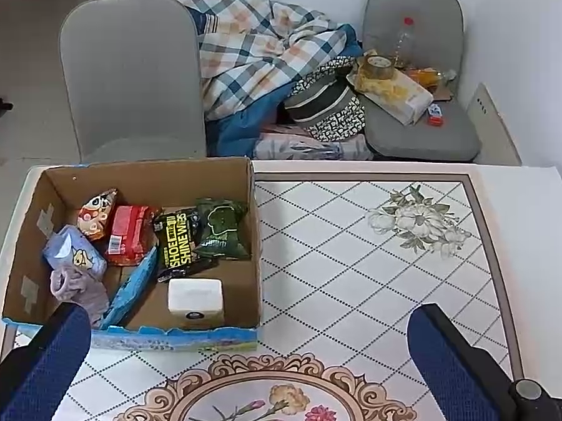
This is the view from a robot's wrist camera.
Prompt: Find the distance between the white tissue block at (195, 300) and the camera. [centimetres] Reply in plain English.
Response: The distance from the camera to the white tissue block at (195, 300) is 44.0 centimetres.

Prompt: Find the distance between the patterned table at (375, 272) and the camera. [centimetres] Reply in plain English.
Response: The distance from the camera to the patterned table at (375, 272) is 57.0 centimetres.

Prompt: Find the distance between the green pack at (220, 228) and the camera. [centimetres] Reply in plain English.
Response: The distance from the camera to the green pack at (220, 228) is 54.4 centimetres.

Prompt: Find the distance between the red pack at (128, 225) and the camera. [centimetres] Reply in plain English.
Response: The distance from the camera to the red pack at (128, 225) is 57.7 centimetres.

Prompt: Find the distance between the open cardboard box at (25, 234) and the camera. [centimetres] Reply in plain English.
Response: The distance from the camera to the open cardboard box at (25, 234) is 49.9 centimetres.

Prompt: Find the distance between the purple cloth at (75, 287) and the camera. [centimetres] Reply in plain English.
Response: The distance from the camera to the purple cloth at (75, 287) is 44.7 centimetres.

